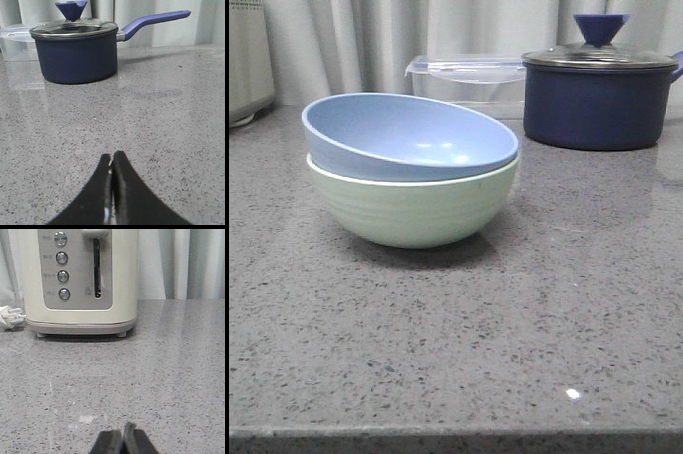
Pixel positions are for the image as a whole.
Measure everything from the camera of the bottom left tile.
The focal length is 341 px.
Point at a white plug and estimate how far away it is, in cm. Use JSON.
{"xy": [8, 316], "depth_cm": 47.9}
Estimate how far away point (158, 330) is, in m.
0.500
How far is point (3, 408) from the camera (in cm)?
29.8
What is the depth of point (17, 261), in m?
0.649
